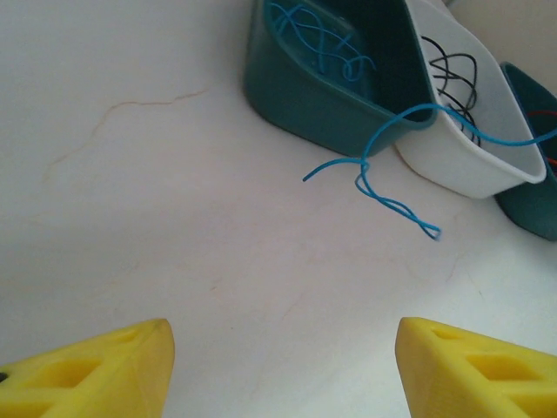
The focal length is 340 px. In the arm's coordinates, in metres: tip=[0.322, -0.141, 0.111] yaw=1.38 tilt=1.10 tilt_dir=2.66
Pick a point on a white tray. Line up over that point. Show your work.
White tray: at (487, 174)
Spot straight below the gripper: (189, 376)
Offset right in the image ≈ 0.245 m
Offset up in the image ≈ 0.179 m
Image right, in the arm's axes = (cos(yaw), sin(yaw)) = (cos(1.38), sin(1.38)) = (0.190, 0.982)
Image up, in the arm's axes = (-sin(yaw), cos(yaw)) = (-0.982, 0.190)
Move = offset right · image right + offset up · image up = 0.245 · (0.190, 0.982) + 0.179 · (-0.982, 0.190) = (-0.129, 0.275) m
Goal = tip + move = (0.322, -0.141) + (-0.129, 0.275) = (0.193, 0.134) m
Length of the move = √((-0.129)² + 0.275²) = 0.304 m
Lined up before the move (within 0.02 m)? 0.304 ≥ 0.02, so no
